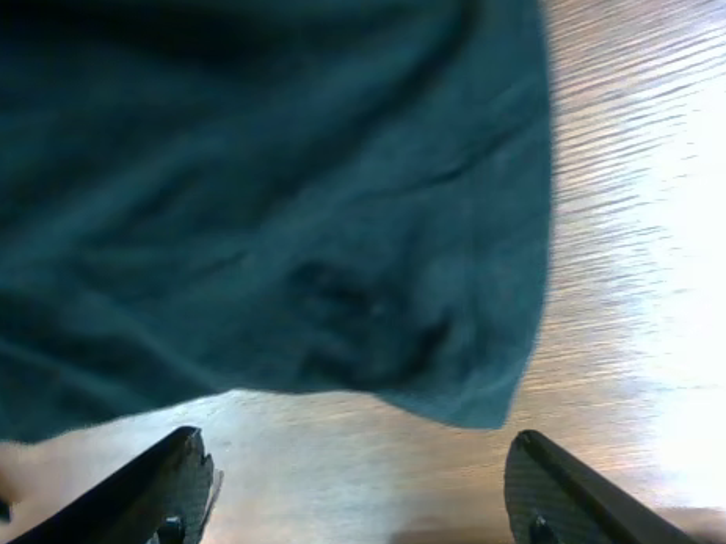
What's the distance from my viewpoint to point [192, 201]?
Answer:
Roughly 177 mm from the viewpoint.
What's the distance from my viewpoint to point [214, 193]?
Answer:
Roughly 174 mm from the viewpoint.
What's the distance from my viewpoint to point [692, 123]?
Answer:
Roughly 139 mm from the viewpoint.
